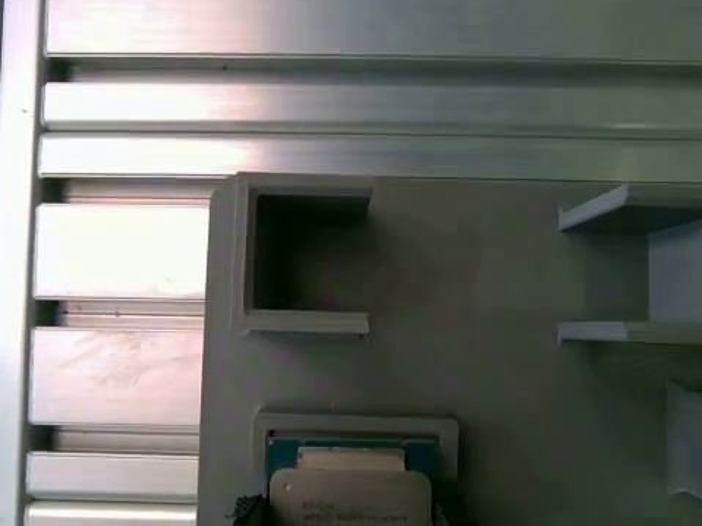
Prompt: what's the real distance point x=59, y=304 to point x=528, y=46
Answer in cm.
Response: 17.4 cm.

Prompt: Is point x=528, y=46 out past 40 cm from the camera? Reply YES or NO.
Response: NO.

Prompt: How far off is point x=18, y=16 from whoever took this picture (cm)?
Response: 18.9 cm.

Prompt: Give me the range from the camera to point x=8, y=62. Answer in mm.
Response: 187 mm.

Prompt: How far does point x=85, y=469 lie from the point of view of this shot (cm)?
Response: 17.6 cm.

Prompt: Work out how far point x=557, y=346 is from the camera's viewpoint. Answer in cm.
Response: 18.0 cm.

